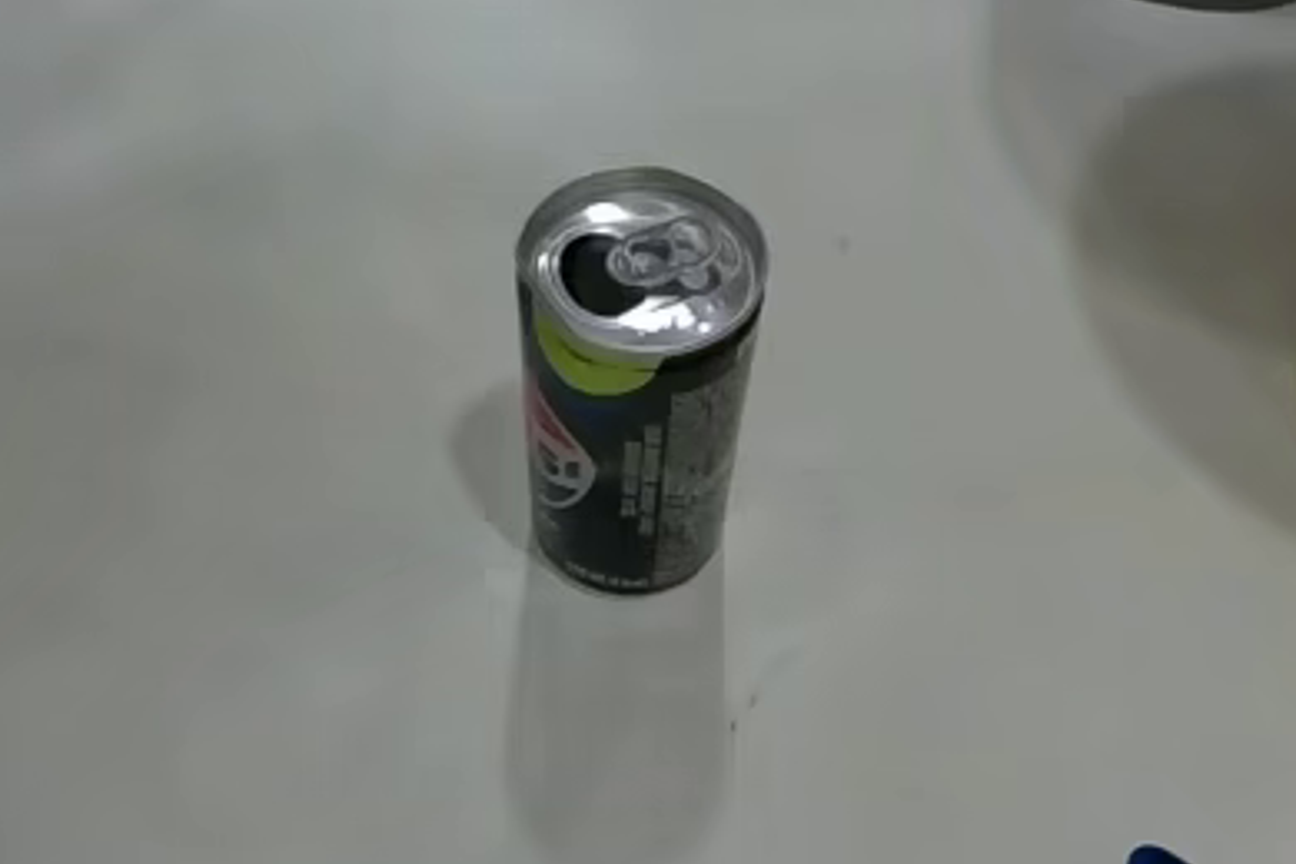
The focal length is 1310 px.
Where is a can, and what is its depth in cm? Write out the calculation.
Pixel: (636, 383)
Edge pixels: (526, 382), (749, 382)
Apparent size = 749 − 526 = 223 px
Physical size ≈ 4.8 cm
Distance from the camera = focal length × physical size ÷ apparent size = 1310 × 4.8 ÷ 223 = 28.2 cm
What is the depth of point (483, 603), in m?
0.335
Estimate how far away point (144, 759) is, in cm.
30.7
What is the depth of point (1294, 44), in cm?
47.2
